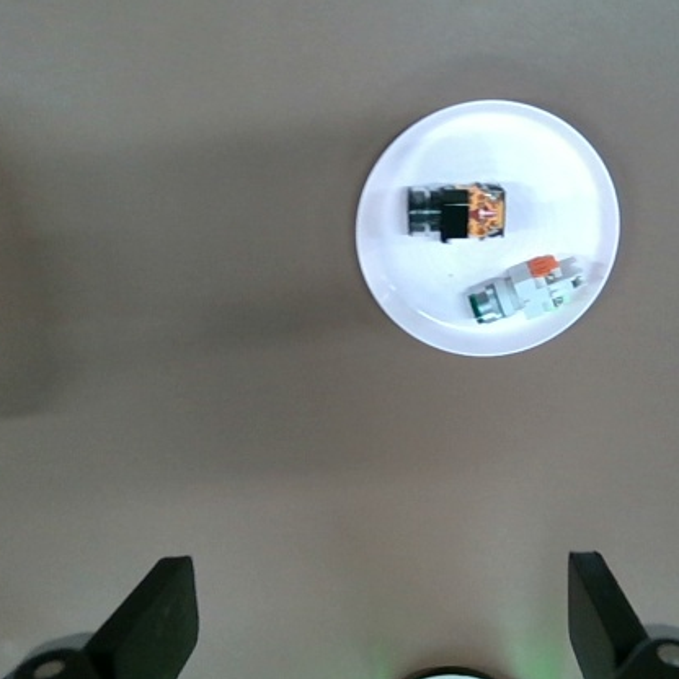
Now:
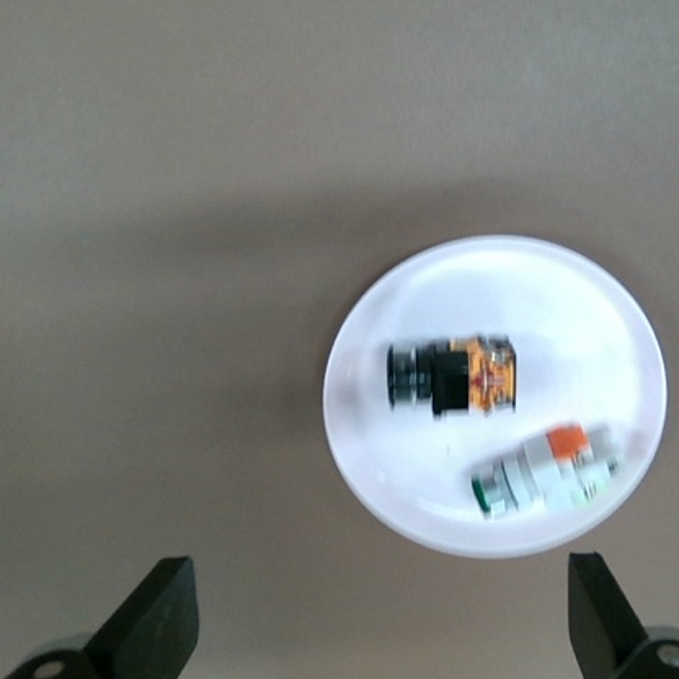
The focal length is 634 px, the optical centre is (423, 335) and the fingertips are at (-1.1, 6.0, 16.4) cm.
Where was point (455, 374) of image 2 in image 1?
[458, 208]
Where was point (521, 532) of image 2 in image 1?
[506, 339]
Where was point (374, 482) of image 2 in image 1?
[394, 297]
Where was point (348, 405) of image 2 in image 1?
[375, 236]
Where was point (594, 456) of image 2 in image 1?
[563, 275]
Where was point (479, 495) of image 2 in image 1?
[474, 306]
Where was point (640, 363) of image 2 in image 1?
[601, 208]
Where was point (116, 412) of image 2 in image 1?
[190, 243]
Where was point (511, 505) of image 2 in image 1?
[499, 314]
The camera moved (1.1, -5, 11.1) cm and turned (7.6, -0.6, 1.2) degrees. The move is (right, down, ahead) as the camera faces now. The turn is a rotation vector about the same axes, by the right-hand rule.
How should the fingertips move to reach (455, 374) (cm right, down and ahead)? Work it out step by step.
Same point in image 1: (458, 208)
Lens distortion: small
Corrected for the turn = (458, 208) rotated by (-7.6, 0.6, -1.2) degrees = (462, 293)
Disparity in y = 293 - 374 = -81 px
Pixels from centre = 293 - 335 = -42 px
Depth = (focal length * move down - pixels from centre * move ahead) / disparity = (634 * (-5) - (-42) * 11.1) / (-81) = (-3170 - (-466.2)) / (-81) = -2703.8 / (-81) = 33.4 cm
Right of the camera = (x - centre x) * depth / focal length = (455 - 423) * 33.4 / 634 = 1.7 cm
Down from the camera = (y - centre y) * depth / focal length = (374 - 335) * 33.4 / 634 = 2.1 cm
From the fingertips = (right, down, depth) - fingertips = (1.7, 2.1, 33.4) - (-1.1, 6.0, 16.4) = (2.8, -3.9, 17.0) cm
Between the fingers? no
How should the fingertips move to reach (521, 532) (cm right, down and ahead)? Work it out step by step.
Same point in image 1: (506, 339)
Lens distortion: small
Corrected for the turn = (506, 339) rotated by (-7.6, 0.6, -1.2) degrees = (515, 422)
Disparity in y = 422 - 532 = -110 px
Pixels from centre = 422 - 335 = 87 px
Depth = (focal length * move down - pixels from centre * move ahead) / disparity = (634 * (-5) - 87 * 11.1) / (-110) = (-3170 - 965.7) / (-110) = -4135.7 / (-110) = 37.6 cm
Right of the camera = (x - centre x) * depth / focal length = (521 - 423) * 37.6 / 634 = 5.8 cm
Down from the camera = (y - centre y) * depth / focal length = (532 - 335) * 37.6 / 634 = 11.7 cm
From the fingertips = (right, down, depth) - fingertips = (5.8, 11.7, 37.6) - (-1.1, 6.0, 16.4) = (6.9, 5.7, 21.2) cm
Between the fingers? no
